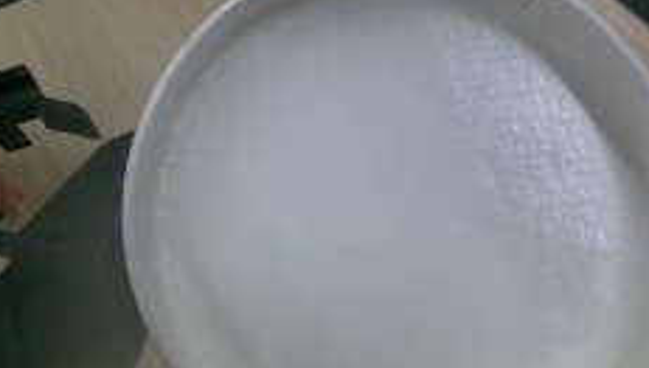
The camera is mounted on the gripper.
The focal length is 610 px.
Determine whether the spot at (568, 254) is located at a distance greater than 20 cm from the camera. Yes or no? no
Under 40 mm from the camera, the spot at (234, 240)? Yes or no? no
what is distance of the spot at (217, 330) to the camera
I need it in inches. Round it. 3 in.
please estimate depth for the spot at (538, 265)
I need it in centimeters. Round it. Estimated at 7 cm.
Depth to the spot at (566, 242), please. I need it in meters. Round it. About 0.07 m from the camera.
